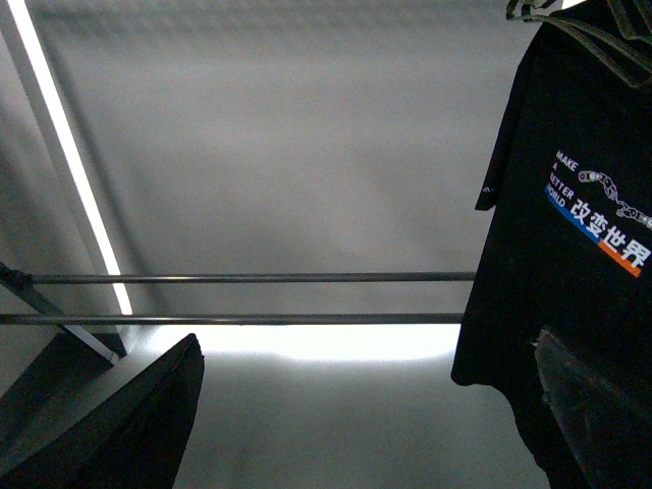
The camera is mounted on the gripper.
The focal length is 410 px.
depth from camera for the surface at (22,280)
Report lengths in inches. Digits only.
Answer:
45.0
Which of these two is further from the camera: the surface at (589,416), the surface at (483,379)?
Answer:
surface at (483,379)
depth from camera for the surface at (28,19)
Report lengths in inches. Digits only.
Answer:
42.5
